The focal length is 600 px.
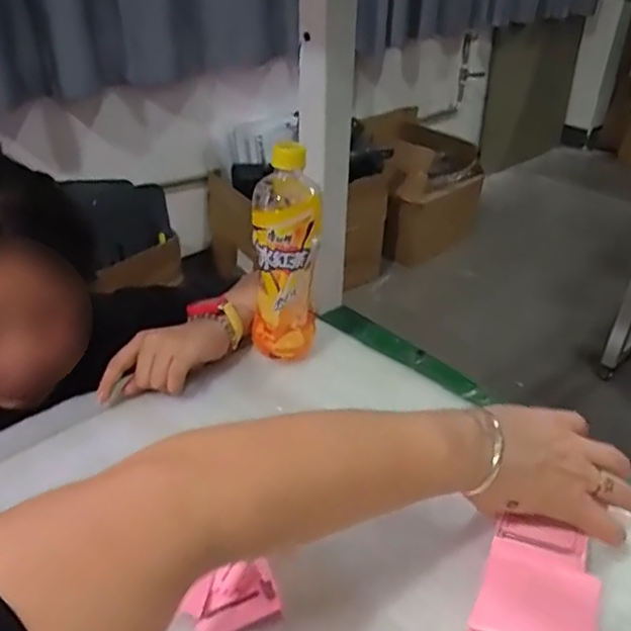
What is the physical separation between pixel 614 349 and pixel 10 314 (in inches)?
68.49

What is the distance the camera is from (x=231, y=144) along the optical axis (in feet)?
7.06

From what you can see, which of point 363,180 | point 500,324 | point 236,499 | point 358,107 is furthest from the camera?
point 358,107

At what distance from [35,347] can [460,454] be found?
1.352 feet

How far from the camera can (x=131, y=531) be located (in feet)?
0.74

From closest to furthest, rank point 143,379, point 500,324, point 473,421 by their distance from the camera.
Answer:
1. point 473,421
2. point 143,379
3. point 500,324

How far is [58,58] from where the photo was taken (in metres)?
1.68

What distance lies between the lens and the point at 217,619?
39.5cm

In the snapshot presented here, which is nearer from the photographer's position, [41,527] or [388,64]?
[41,527]

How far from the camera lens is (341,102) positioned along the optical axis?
62.5 cm

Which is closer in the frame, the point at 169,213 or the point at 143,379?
the point at 143,379

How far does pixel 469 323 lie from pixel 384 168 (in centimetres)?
79.4

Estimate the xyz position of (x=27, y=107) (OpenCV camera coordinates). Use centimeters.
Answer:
(-79.5, -57.4, 167.1)

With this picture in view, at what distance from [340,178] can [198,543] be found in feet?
1.61

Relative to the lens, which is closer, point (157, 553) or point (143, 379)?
point (157, 553)

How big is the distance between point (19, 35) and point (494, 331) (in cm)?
151.0

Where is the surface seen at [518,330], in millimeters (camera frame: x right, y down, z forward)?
(573, 41, 1708)

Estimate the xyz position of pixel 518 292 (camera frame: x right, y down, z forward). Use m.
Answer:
(0.602, -0.068, 1.795)

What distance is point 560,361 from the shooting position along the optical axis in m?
1.76

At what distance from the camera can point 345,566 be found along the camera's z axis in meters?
0.42

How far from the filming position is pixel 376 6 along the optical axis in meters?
2.33

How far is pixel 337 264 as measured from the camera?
0.71 m

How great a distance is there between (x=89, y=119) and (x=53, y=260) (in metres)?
1.46
